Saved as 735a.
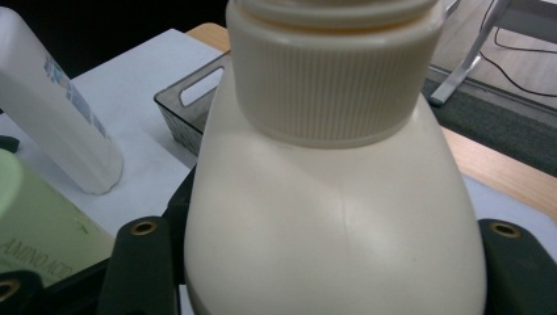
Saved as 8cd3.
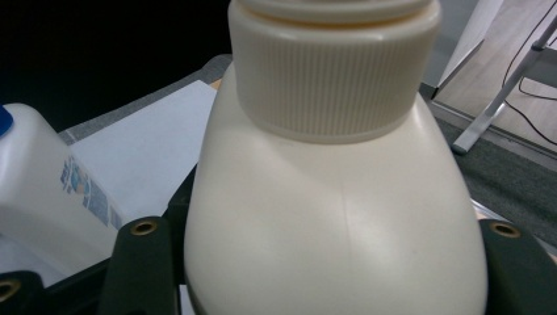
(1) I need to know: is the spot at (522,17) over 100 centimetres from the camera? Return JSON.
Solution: {"answer": true}
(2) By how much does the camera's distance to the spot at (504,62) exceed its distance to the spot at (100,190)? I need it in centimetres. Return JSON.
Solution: {"answer_cm": 156.5}
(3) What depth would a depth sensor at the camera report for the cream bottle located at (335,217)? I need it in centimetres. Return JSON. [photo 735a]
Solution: {"answer_cm": 6.4}
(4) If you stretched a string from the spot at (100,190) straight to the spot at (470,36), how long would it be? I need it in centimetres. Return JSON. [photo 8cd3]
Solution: {"answer_cm": 186.8}
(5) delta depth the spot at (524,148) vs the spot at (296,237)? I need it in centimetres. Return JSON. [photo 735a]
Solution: {"answer_cm": 115.4}
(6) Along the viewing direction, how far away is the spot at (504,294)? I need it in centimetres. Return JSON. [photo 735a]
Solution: {"answer_cm": 5.8}
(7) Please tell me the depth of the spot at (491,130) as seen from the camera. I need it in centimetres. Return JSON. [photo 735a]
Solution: {"answer_cm": 128.0}
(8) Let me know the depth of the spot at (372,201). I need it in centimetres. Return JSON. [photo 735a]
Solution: {"answer_cm": 6.6}
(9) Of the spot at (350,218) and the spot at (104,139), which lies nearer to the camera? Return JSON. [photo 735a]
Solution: {"answer": "spot at (350,218)"}
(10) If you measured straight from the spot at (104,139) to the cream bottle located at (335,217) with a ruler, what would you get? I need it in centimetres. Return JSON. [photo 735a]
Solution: {"answer_cm": 37.0}
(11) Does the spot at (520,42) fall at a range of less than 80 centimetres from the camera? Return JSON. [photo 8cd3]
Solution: {"answer": false}
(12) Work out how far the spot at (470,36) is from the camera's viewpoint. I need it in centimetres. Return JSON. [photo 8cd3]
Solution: {"answer_cm": 152.1}
